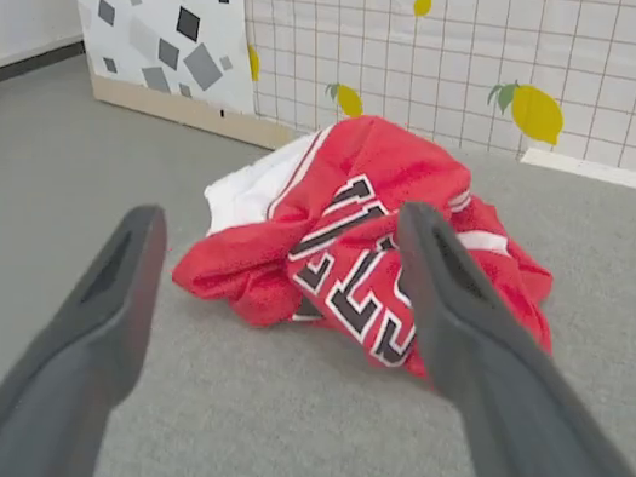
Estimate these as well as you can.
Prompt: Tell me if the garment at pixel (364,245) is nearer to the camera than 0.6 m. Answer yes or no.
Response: Yes.

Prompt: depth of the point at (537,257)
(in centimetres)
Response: 39.6 cm.

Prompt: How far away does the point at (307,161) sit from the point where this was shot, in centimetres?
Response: 37.4 cm.

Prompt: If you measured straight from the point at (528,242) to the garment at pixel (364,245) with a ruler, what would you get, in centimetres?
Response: 15.8 cm.

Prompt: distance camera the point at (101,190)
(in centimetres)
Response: 120.5 cm.

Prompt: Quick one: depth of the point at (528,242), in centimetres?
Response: 40.8 cm.

